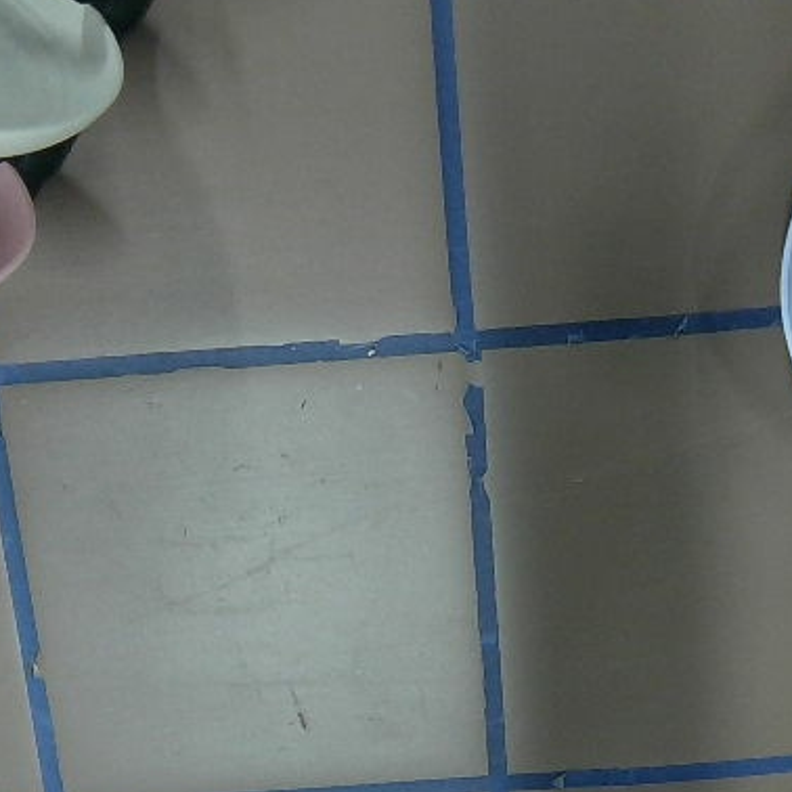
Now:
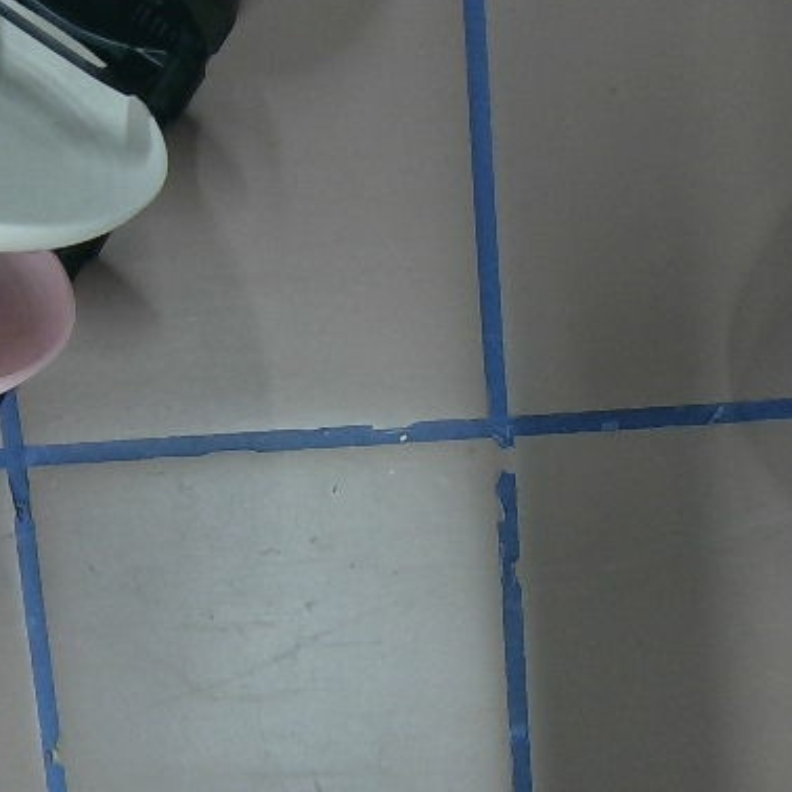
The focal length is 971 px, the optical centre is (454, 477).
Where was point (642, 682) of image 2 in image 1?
[609, 590]
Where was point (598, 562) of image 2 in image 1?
[565, 474]
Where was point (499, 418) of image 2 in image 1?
[466, 331]
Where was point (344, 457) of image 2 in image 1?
[312, 372]
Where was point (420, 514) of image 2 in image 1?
[389, 428]
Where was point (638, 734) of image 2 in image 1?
[605, 641]
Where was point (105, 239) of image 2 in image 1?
[64, 152]
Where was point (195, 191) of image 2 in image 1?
[156, 105]
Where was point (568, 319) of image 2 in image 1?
[534, 230]
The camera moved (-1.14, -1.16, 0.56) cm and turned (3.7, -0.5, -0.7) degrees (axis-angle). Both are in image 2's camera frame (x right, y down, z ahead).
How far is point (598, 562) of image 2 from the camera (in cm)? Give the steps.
In image 1: (565, 474)
Lens distortion: small
With the camera's turn undone = (565, 474) rotated by (-3.7, 0.5, 0.7) degrees = (573, 538)
Shift in x = 573 - 598 = -25 px
Pixels from centre = 573 - 454 = 119 px
Depth = (focal length * move right - pixels from centre * move ahead) / shift = (971 * (-1.14) - 119 * 0.56) / (-25) = (-1106.94 - 66.64) / (-25) = -1173.58 / (-25) = 46.9 cm
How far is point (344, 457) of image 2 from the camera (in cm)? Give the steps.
In image 1: (312, 372)
Lens distortion: small
With the camera's turn undone = (312, 372) rotated by (-3.7, 0.5, 0.7) degrees = (322, 434)
Shift in y = 434 - 457 = -23 px
Pixels from centre = 434 - 477 = -43 px
Depth = (focal length * move down - pixels from centre * move ahead) / shift = (971 * (-1.16) - (-43) * 0.56) / (-23) = (-1126.36 - (-24.08)) / (-23) = -1102.28 / (-23) = 47.9 cm
